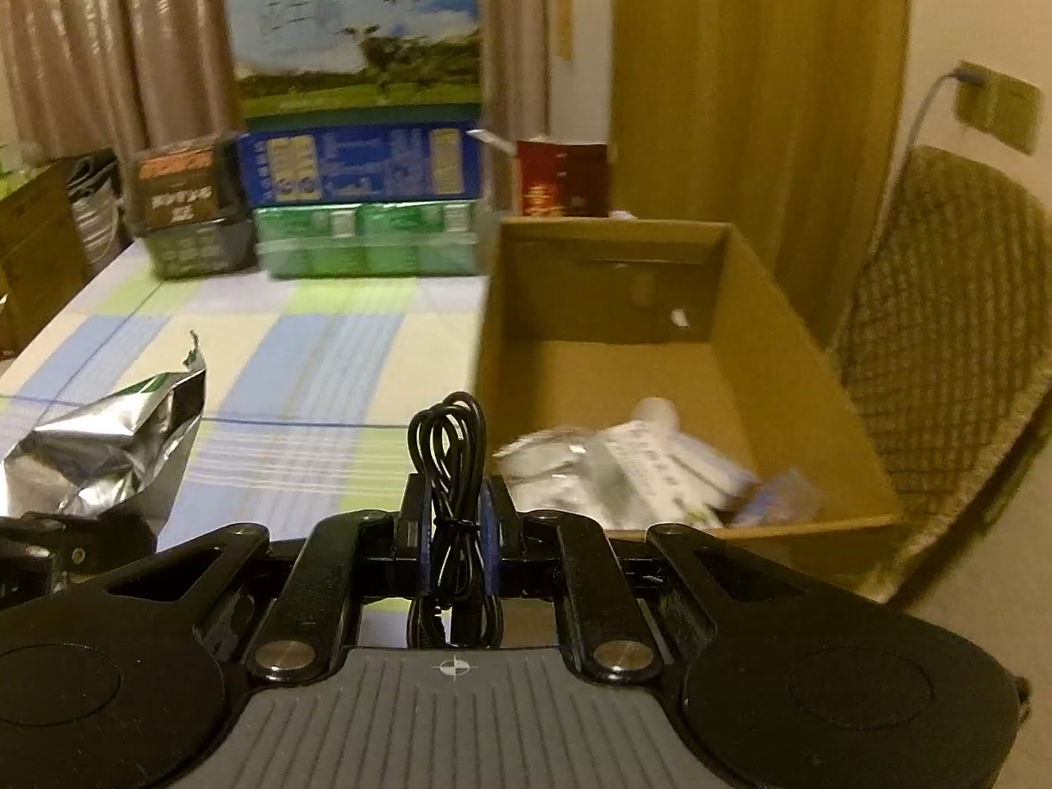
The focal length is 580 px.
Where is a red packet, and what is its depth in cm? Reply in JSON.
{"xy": [564, 180], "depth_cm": 57.0}
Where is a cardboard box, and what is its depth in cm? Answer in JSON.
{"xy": [362, 24], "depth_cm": 51.3}
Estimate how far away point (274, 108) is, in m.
0.578
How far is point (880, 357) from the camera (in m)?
0.693
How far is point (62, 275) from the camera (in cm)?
128.7
